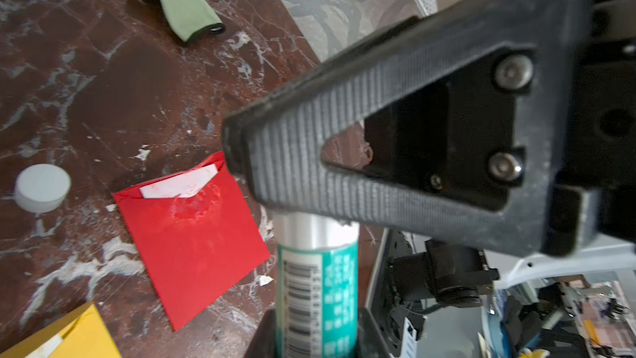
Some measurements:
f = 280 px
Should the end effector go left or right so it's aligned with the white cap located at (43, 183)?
left
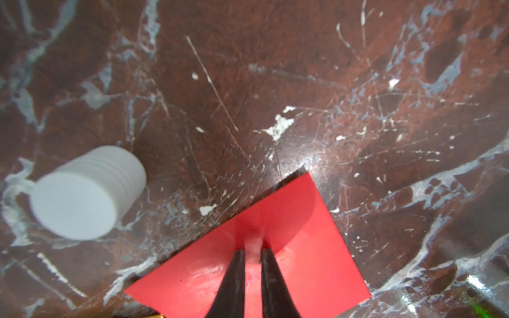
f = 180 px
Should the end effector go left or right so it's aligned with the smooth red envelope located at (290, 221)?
right
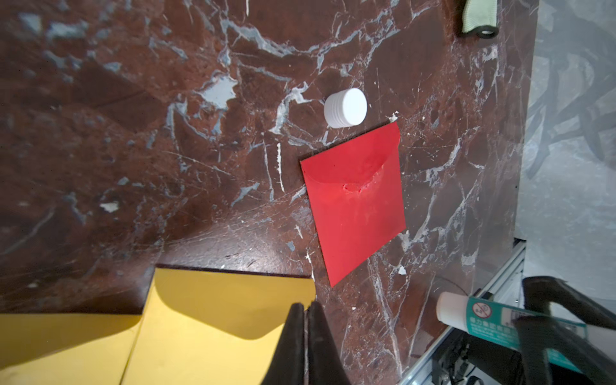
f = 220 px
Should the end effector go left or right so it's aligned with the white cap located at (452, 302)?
right
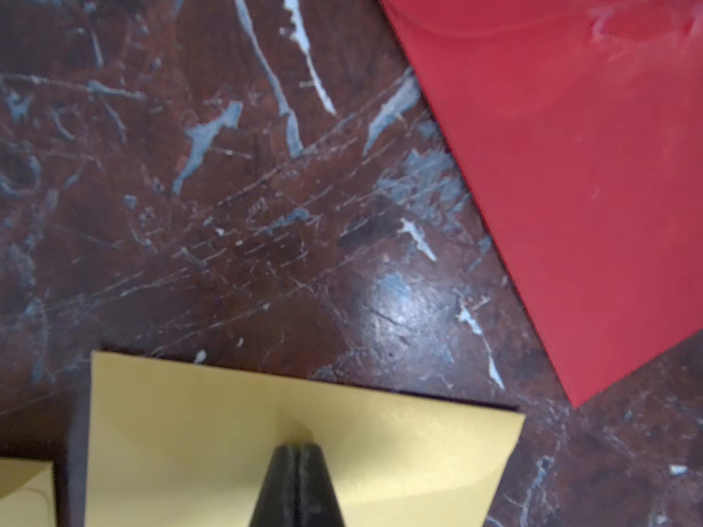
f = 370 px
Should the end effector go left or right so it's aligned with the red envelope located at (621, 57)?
right
